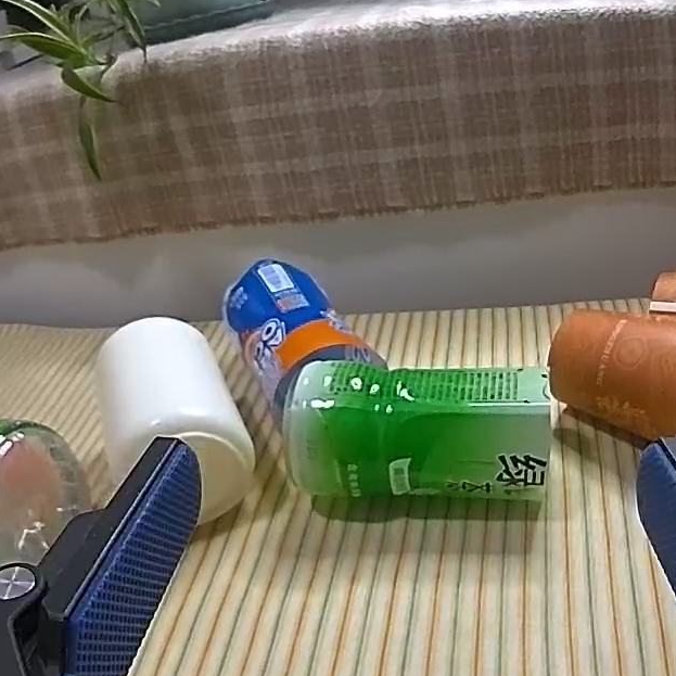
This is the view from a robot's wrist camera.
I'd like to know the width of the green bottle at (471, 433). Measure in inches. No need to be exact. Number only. 2
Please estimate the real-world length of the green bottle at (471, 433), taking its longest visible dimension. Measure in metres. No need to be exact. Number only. 0.11
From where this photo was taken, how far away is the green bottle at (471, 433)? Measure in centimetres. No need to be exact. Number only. 27
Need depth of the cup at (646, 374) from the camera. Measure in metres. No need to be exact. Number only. 0.29
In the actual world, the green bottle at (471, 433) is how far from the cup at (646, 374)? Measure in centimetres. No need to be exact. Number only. 8
